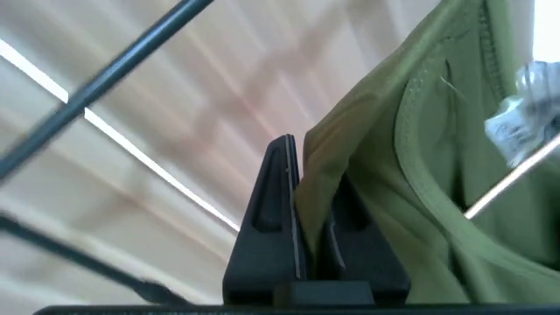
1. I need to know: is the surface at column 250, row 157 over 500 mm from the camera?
Yes
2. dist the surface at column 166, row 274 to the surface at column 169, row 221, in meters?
approx 0.157 m
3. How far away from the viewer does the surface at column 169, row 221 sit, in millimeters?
Roughly 768 mm from the viewpoint.
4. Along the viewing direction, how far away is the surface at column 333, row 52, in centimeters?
76.0 cm from the camera.
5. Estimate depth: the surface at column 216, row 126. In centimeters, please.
Maybe 67.9 cm.
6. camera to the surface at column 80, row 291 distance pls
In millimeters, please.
Depth: 728 mm.
